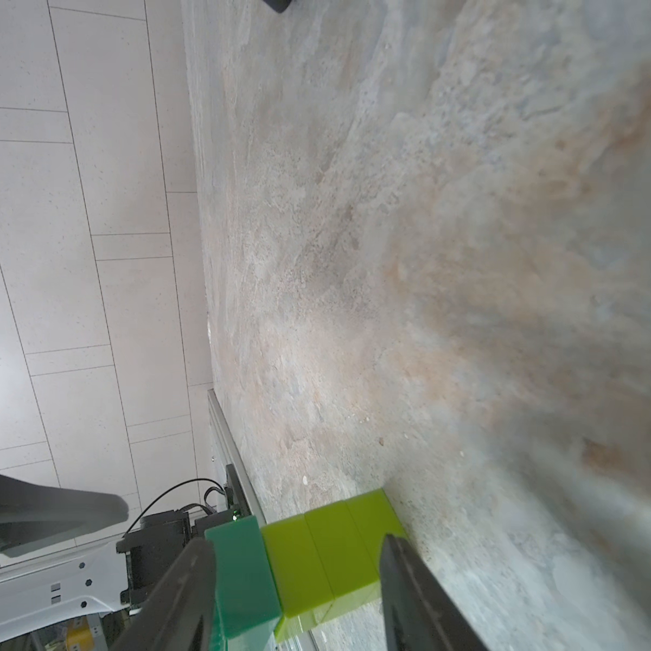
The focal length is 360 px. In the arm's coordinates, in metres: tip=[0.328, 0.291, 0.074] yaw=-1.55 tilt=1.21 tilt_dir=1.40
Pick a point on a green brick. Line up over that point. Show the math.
Green brick: at (302, 584)
Where the gripper would land: (472, 496)
Gap right in the picture ≈ -0.028 m
Gap up in the picture ≈ -0.043 m
Picture right, in the arm's axes = (cos(yaw), sin(yaw)) = (cos(-1.55), sin(-1.55)) = (0.021, -1.000)
Picture up, in the arm's axes = (-sin(yaw), cos(yaw)) = (1.000, 0.021)
Move = gap right × picture right + gap up × picture up = -0.028 × (0.021, -1.000) + (-0.043) × (1.000, 0.021) = (-0.044, 0.027) m
Target = tip + move = (0.328, 0.291) + (-0.044, 0.027) = (0.284, 0.318) m
Distance to move = √((-0.044)² + 0.027²) = 0.052 m
Lined up already (within 0.02 m)? 0.052 ≥ 0.02, so no
